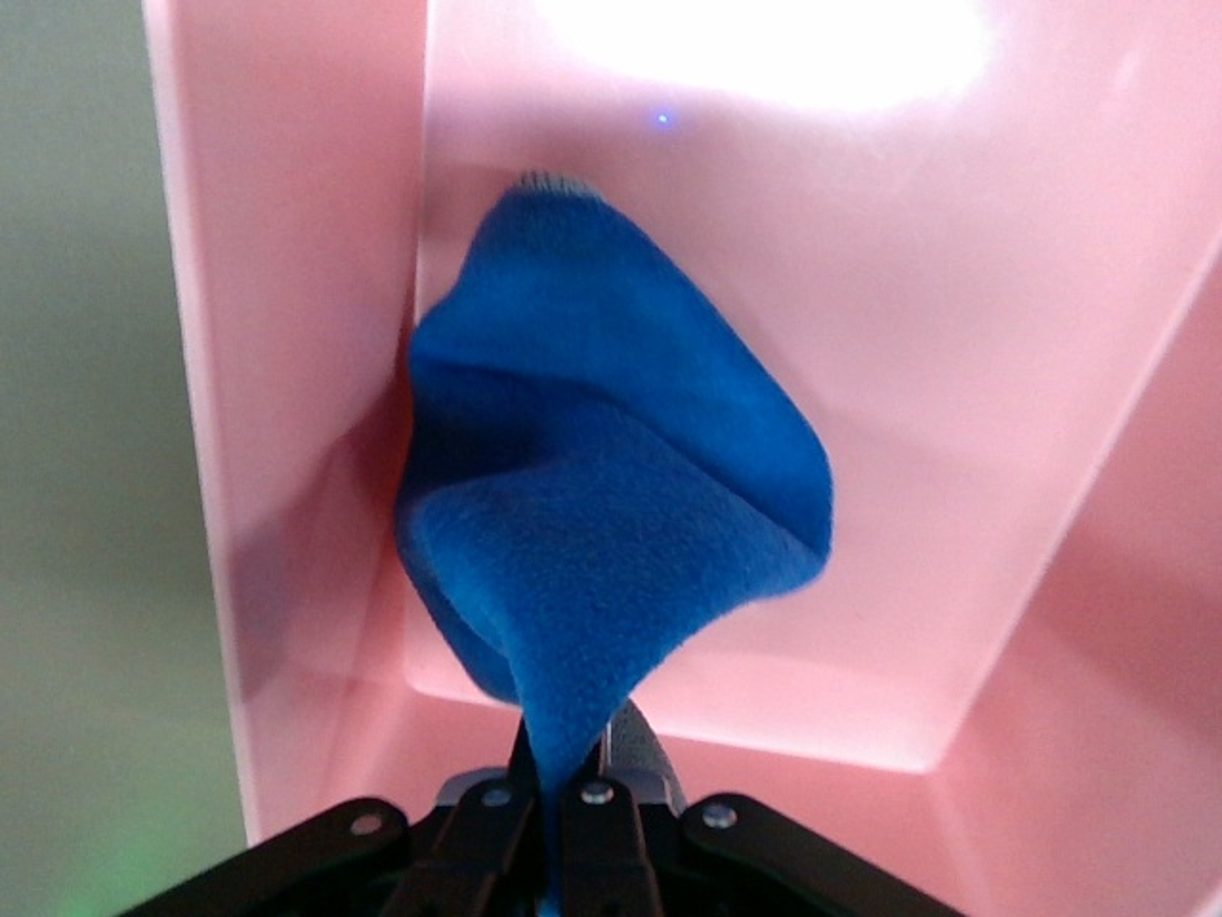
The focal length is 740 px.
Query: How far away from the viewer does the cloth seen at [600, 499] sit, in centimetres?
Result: About 15.7 centimetres.
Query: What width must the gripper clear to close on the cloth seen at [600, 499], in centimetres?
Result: 10.9 centimetres, roughly.
